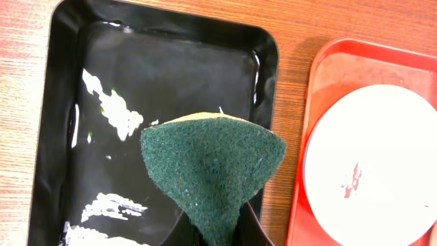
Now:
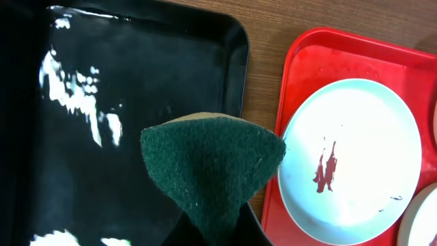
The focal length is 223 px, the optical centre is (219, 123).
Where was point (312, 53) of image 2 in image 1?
[336, 61]
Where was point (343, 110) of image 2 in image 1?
[368, 116]
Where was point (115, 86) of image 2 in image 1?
[150, 95]
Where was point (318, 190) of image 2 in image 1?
[345, 196]
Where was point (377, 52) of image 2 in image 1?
[402, 58]
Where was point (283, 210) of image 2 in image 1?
[309, 216]
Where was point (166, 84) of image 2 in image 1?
[197, 92]
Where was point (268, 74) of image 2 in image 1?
[294, 81]
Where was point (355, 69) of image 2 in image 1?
[379, 75]
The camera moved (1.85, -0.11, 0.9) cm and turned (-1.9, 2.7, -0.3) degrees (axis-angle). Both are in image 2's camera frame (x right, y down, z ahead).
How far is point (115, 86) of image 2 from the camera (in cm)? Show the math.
Same point in image 1: (150, 95)
Lens distortion: small
Without the rotation = (150, 95) rotated by (1.9, -2.7, 0.3) degrees = (138, 87)
Shift in x = 138 − 115 = 23 px
Pixels from centre = 138 − 219 = -81 px
Depth = (focal length × move right − pixels from centre × move ahead) / shift = (223 × 1.85 − (-81) × 0.9) / 23 = (412.55 − (-72.9)) / 23 = 485.45 / 23 = 21.1 cm
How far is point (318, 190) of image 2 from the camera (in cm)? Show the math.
Same point in image 1: (345, 196)
Lens distortion: small
Without the rotation = (345, 196) rotated by (1.9, -2.7, 0.3) degrees = (330, 187)
Shift in x = 330 − 318 = 12 px
Pixels from centre = 330 − 219 = 111 px
Depth = (focal length × move right − pixels from centre × move ahead) / shift = (223 × 1.85 − 111 × 0.9) / 12 = (412.55 − 99.9) / 12 = 312.65 / 12 = 26.1 cm
